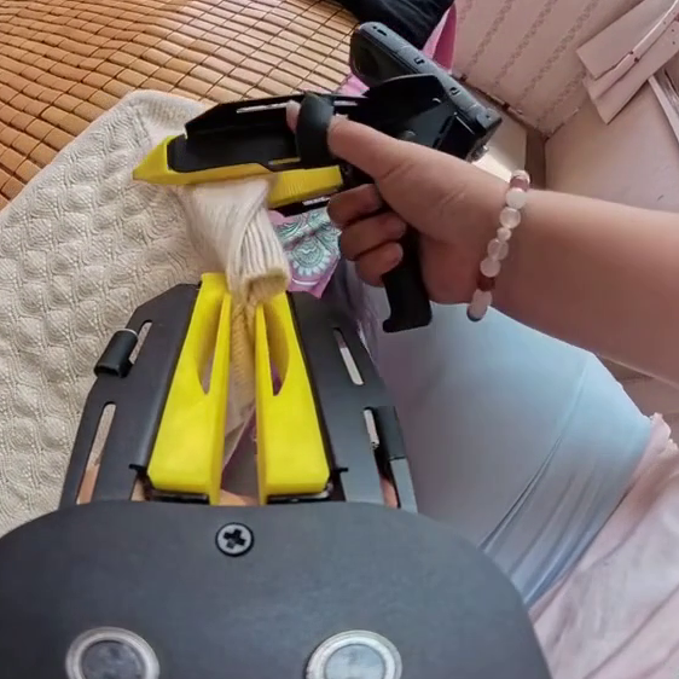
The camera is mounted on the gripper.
how far away is point (x=81, y=329) from the camera in this shot
Measure in centimetres. A rough figure will do. Spell it out.
=> twenty centimetres
How far from the camera would you say point (x=51, y=67) is, in centimetres? A rough figure will do. Spell it out.
=> twenty-three centimetres
Work out how far point (x=225, y=1) is from the camera's viewpoint. Measure in centimetres. A rough figure will do. Spell it out.
=> thirty-two centimetres
For this image, determine the depth of point (x=290, y=57). Measure in centimetres. A rough figure will do. Spell it out.
=> thirty-three centimetres
Can you tell how far point (x=133, y=56) is from the camera, in centimetres? A rough figure will do. Spell it out.
=> twenty-seven centimetres
